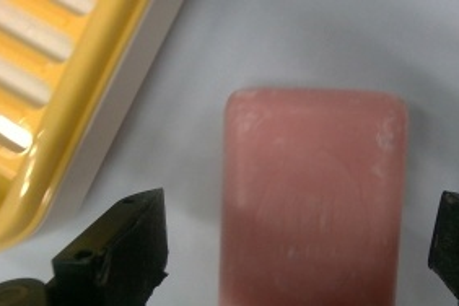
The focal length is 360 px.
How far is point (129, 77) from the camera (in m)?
0.108
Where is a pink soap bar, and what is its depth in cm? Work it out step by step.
Position in the image: (310, 220)
Opposite edges: (222, 215), (400, 222)
Size in pixels = sqrt((400 - 222)^2 + (222 - 215)^2) = 178 px
True size ≈ 5.1 cm
Depth = focal length * true size / size in pixels = 360 * 5.1 / 178 = 10.3 cm
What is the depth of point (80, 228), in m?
0.136
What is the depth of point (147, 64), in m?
0.117
